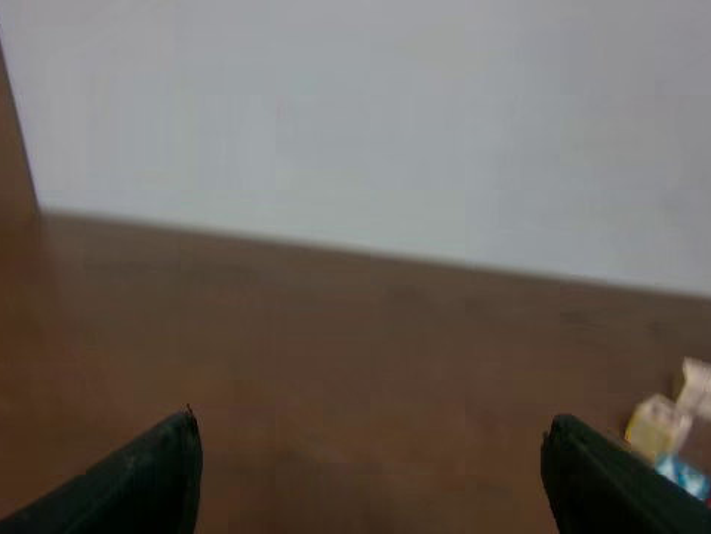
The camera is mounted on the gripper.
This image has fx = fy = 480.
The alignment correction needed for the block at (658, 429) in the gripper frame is 20.6 centimeters right and 18.5 centimeters down.
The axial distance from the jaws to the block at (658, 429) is 18.9 centimeters.
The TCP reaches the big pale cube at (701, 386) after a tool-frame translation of 26.9 centimeters right, 18.8 centimeters down and 23.9 centimeters forward.
